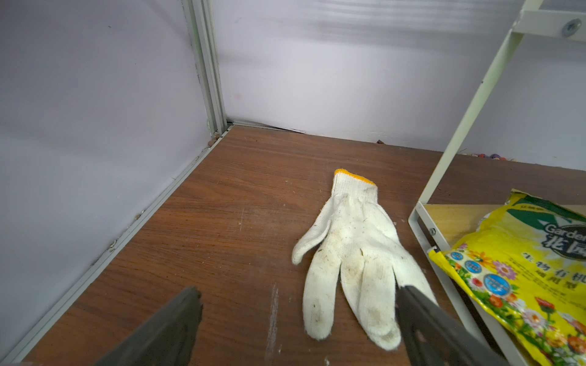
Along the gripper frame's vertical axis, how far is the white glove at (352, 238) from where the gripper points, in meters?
down by 0.068 meters
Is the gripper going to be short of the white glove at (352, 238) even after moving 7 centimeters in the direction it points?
yep
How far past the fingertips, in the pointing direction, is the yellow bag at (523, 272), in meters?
0.048 meters
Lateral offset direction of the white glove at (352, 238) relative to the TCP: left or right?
right
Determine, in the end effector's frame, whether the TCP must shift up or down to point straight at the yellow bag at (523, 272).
down
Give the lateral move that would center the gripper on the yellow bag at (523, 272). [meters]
right by 0.175 meters
